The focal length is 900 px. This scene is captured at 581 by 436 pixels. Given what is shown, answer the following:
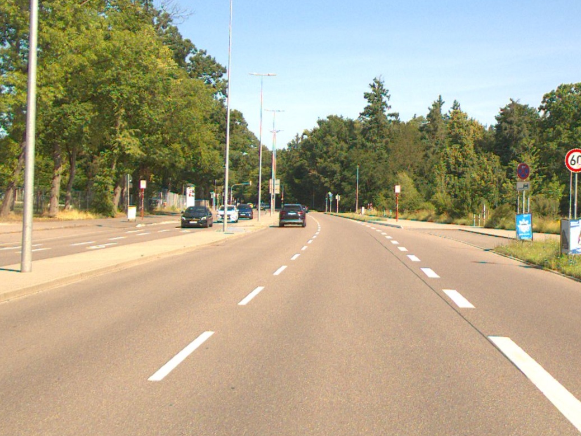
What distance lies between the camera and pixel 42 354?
9492 millimetres

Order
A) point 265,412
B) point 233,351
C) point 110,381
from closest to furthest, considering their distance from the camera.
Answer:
point 265,412, point 110,381, point 233,351

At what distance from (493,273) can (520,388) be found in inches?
546

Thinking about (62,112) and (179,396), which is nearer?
(179,396)

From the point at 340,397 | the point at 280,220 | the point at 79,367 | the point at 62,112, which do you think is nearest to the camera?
the point at 340,397

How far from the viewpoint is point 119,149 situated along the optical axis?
79.2m

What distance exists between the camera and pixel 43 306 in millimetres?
13844

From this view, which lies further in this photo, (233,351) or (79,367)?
(233,351)

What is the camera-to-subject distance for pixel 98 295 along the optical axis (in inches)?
605

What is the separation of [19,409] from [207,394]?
142 cm

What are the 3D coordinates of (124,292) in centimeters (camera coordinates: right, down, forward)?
(-282, 122, 1598)

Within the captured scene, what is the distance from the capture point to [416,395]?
7326mm

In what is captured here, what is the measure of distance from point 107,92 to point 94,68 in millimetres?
8765

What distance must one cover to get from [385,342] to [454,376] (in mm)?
2068

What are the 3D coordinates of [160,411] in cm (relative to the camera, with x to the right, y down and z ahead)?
(-96, 137, 688)

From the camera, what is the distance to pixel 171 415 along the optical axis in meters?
6.69

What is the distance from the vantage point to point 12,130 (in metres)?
57.1

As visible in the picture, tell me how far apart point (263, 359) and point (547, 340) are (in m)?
3.47

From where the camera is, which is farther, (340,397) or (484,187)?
(484,187)

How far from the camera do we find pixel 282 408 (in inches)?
276

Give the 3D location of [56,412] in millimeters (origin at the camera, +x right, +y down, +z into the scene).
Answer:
(-1716, 1363, 6930)

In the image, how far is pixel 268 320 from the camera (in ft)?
39.7

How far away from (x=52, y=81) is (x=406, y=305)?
1852 inches
